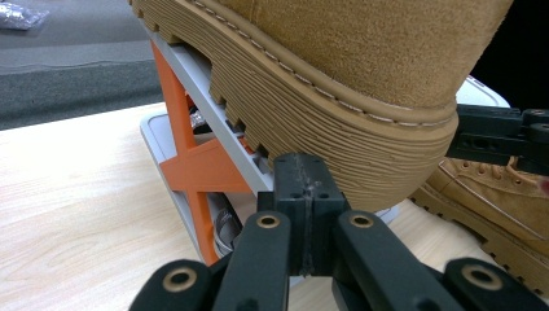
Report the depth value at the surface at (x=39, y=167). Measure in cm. The surface at (x=39, y=167) sits about 28.0 cm away.
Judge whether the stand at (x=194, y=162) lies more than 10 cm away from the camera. Yes
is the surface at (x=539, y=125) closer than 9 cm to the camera No
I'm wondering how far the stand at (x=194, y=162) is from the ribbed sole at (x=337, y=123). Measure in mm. They're about 127 mm apart.
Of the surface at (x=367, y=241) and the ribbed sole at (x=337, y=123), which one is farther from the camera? The ribbed sole at (x=337, y=123) is deeper.
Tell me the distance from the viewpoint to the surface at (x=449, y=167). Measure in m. That's 0.333 m.
